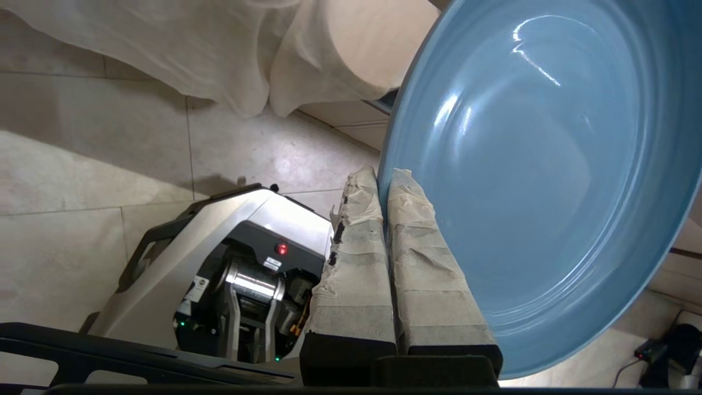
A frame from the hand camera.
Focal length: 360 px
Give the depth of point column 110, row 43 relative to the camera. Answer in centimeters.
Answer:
63.5 cm
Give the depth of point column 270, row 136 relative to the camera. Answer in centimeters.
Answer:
109.1 cm
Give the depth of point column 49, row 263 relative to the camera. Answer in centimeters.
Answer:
88.9 cm
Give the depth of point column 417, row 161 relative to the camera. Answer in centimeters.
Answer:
14.5 cm
